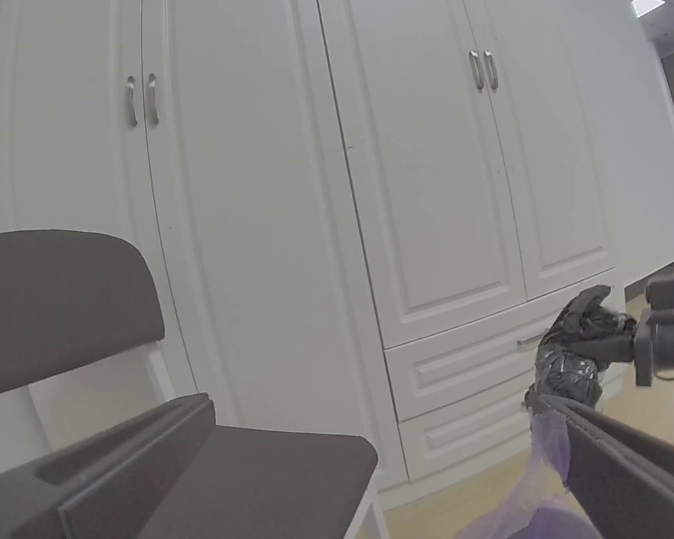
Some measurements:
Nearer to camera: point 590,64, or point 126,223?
point 126,223
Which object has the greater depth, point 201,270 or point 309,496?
point 201,270
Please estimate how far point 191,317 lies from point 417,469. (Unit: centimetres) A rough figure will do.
64
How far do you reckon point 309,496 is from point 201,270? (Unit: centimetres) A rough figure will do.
47
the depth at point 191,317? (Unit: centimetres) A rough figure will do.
68
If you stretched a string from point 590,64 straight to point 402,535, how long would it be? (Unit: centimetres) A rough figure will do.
231
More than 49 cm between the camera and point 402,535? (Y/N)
Y
